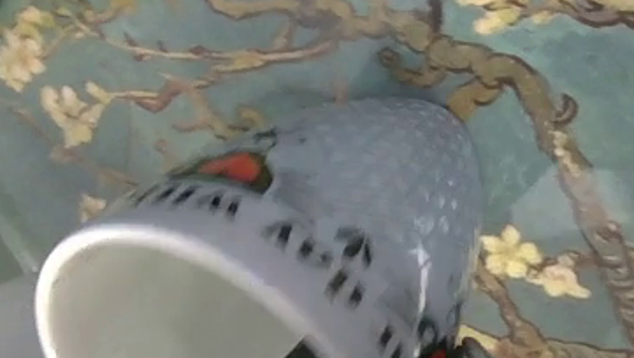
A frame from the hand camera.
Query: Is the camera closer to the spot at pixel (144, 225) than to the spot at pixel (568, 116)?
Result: Yep.
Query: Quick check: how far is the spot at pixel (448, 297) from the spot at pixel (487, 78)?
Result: 55 mm.
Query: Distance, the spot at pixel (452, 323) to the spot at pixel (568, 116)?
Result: 56 mm.
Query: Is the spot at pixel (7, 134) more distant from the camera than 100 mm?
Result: Yep.
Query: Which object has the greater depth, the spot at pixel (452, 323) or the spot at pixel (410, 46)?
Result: The spot at pixel (410, 46).
